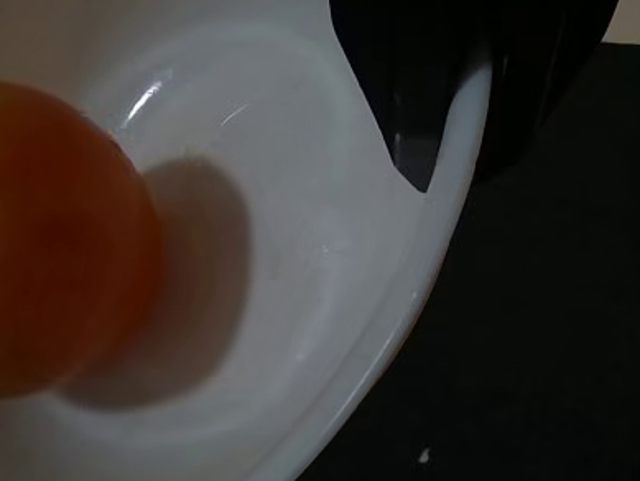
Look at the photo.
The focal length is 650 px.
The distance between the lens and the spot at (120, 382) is 0.14 m.
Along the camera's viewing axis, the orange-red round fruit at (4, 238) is 0.12 m out.
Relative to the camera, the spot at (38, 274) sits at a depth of 0.12 m.
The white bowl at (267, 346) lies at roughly 0.13 m from the camera.
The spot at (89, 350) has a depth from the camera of 0.13 m.
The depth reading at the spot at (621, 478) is 0.36 m.
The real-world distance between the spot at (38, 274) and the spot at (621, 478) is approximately 0.35 m.
